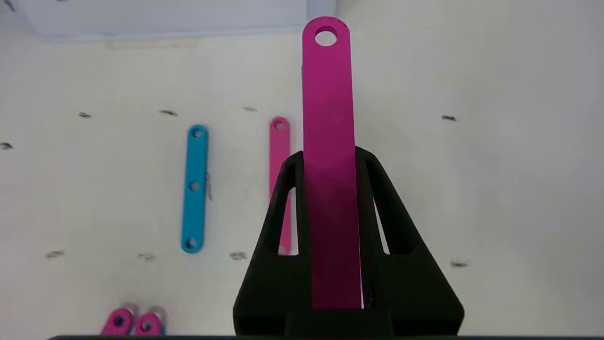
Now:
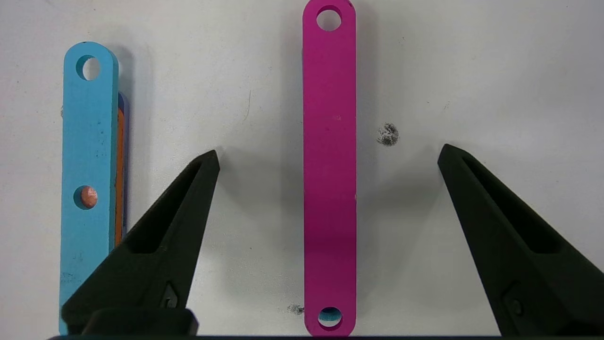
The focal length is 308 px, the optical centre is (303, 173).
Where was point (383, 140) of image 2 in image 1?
out of view
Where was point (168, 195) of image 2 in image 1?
on the gripper
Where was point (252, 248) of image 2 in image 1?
out of view
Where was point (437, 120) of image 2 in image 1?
out of view
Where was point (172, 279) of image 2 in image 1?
on the gripper
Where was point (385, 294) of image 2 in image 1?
out of view
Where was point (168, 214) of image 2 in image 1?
on the gripper
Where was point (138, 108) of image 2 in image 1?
out of view
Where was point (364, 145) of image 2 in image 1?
out of view
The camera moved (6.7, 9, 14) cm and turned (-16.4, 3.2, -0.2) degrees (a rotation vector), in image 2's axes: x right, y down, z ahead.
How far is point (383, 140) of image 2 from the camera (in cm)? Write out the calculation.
In image 1: out of view, so can't triangulate
Depth ≈ 12.5 cm
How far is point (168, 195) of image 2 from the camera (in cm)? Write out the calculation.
In image 1: it moves with the camera, so can't triangulate
Depth ≈ 9.9 cm
